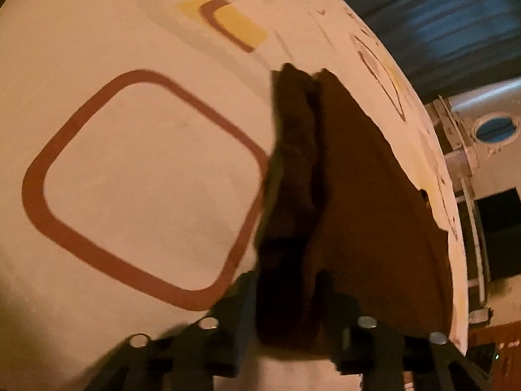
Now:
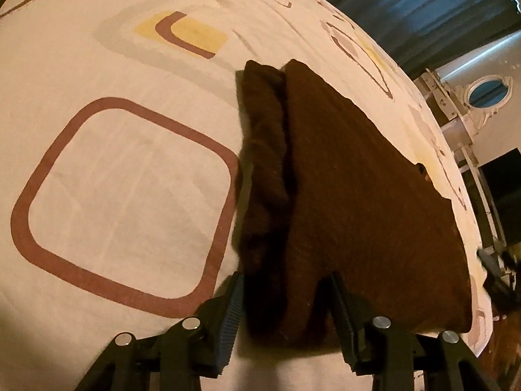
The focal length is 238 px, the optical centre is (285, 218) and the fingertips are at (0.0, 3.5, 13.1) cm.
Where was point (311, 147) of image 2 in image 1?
[340, 161]
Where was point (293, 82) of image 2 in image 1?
[327, 94]
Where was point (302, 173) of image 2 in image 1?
[331, 186]
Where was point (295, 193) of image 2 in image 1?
[323, 204]
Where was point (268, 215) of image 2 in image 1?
[294, 220]
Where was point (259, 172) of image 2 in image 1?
[290, 180]
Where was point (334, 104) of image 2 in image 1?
[359, 121]
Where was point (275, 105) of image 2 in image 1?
[309, 112]
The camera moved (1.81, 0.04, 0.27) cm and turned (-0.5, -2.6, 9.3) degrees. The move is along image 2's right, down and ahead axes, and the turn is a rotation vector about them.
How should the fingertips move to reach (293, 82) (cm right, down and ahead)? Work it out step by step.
In image 1: (327, 94)
Lens distortion: large, but it mostly cancels out here
Corrected for the turn = (327, 94) rotated by (0.5, 2.6, -9.3) degrees = (317, 84)
Shift in x = 317 - 293 = 24 px
Pixels from centre = 317 - 285 = 32 px
Depth = (focal length × move right - pixels from centre × move ahead) / shift = (238 × 1.81 - 32 × 0.27) / 24 = (430.78 - 8.64) / 24 = 422.14 / 24 = 17.6 cm
Right of the camera ≈ 0.7 cm
Down from the camera ≈ -11.3 cm
Offset = (right, down, depth) - fingertips = (0.7, -11.3, 17.6) - (0.0, 3.5, 13.1) = (0.7, -14.8, 4.5) cm
Would closing now pinch that exact spot? no
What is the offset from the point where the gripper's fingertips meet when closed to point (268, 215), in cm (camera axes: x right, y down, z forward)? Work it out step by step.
In image 1: (294, 220)
Lens distortion: small
Corrected for the turn = (294, 220) rotated by (0.5, 2.6, -9.3) degrees = (305, 216)
Shift in x = 305 - 268 = 37 px
Pixels from centre = 305 - 285 = 20 px
Depth = (focal length × move right - pixels from centre × move ahead) / shift = (238 × 1.81 - 20 × 0.27) / 37 = (430.78 - 5.4) / 37 = 425.38 / 37 = 11.5 cm
Right of the camera = (x - centre x) × depth / focal length = (268 - 285) × 11.5 / 238 = -0.8 cm
Down from the camera = (y - centre y) × depth / focal length = (215 - 218) × 11.5 / 238 = -0.1 cm
Offset = (right, down, depth) - fingertips = (-0.8, -0.1, 11.5) - (0.0, 3.5, 13.1) = (-0.8, -3.6, -1.6) cm
Would closing now pinch that exact spot? no
